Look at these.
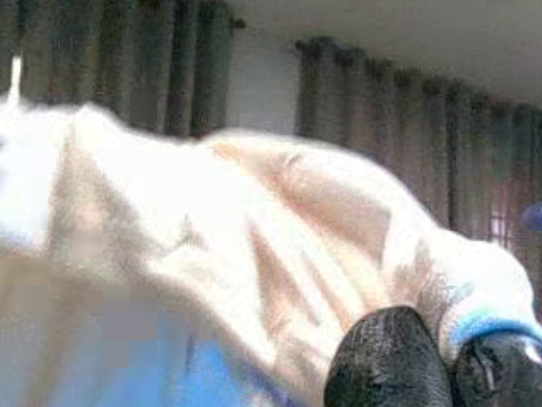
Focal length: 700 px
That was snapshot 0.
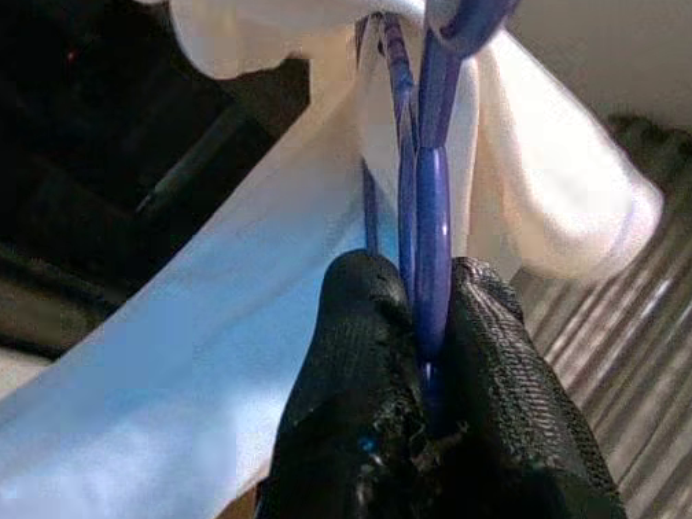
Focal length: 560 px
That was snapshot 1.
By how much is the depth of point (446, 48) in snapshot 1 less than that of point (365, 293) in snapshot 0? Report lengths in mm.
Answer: 53 mm
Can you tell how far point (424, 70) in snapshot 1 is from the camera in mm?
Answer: 71 mm
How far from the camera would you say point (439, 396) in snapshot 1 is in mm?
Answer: 73 mm
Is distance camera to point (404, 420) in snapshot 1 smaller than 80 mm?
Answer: yes
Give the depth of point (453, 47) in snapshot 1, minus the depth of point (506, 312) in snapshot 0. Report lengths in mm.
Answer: -21 mm
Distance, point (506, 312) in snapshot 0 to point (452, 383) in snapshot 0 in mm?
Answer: 15 mm
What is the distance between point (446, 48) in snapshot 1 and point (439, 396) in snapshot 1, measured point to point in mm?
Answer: 43 mm
